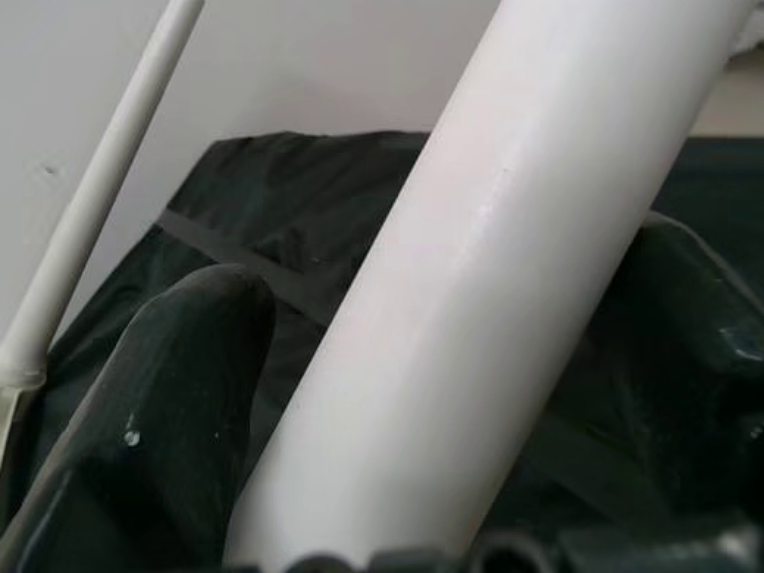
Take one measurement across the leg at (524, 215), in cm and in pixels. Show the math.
Actual size ~ 3.0 cm
Edge pixels: (419, 159), (617, 265)
Size in pixels = sqrt((617 - 419)**2 + (265 - 159)**2) = 225 px
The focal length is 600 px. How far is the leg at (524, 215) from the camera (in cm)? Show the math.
Depth = focal length * actual size / size in pixels = 600 * 3.0 / 225 = 8.0 cm
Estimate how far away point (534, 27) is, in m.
0.079
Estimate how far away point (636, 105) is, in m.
0.074
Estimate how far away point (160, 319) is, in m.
0.075
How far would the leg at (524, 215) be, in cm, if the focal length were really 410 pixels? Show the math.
Depth = focal length * actual size / size in pixels = 410 * 3.0 / 225 = 5.5 cm
